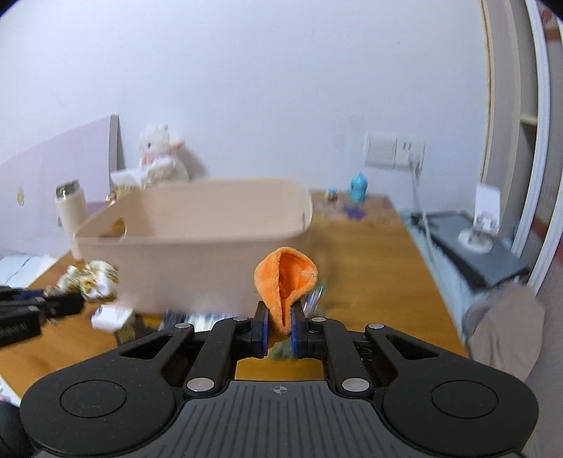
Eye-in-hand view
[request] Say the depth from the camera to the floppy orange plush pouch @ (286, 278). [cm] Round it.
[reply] 14
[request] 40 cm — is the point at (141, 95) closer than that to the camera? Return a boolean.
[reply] false
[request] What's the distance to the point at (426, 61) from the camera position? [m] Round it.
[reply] 0.50
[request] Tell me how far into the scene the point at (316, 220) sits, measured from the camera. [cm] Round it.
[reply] 56
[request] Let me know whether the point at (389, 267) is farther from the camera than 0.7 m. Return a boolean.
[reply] false
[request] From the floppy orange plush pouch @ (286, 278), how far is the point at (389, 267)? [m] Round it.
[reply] 0.31
